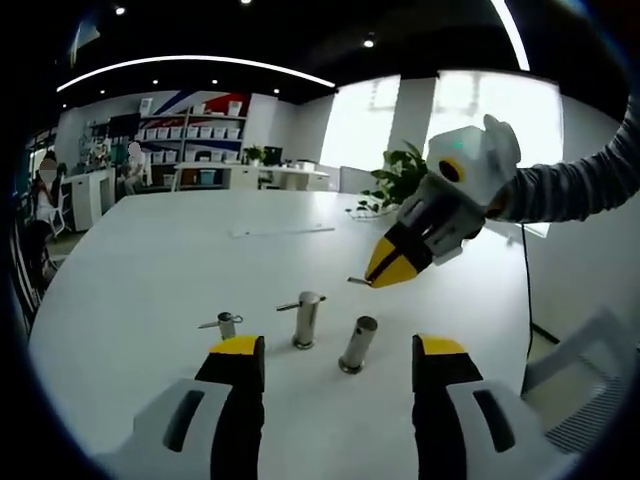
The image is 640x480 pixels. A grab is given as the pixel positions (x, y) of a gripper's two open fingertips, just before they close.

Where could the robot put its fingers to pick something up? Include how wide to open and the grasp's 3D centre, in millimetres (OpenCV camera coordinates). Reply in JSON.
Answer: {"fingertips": [[331, 351], [382, 339]], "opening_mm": 57, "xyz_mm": [24, 95, 184]}

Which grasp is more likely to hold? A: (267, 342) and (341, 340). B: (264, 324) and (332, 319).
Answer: B

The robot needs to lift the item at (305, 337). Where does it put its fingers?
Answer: [[287, 311], [321, 333]]

